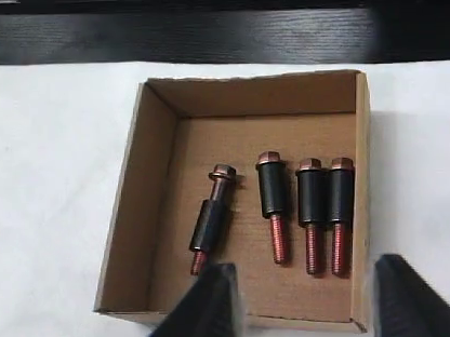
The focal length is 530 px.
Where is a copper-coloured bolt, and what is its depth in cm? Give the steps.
Position in the image: (224, 176)
Edges: (196, 274), (226, 164)
Apparent span = √((226 - 196)² + (274 - 164)²) = 114 px
Real span ≈ 7.9 cm
Depth = focal length · real span / apparent span = 530 · 7.9 / 114 = 36.7 cm
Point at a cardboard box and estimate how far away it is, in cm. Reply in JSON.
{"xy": [193, 125], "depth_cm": 40.7}
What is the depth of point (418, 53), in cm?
39.9
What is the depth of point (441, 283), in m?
0.322
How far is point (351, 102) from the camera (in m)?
0.371
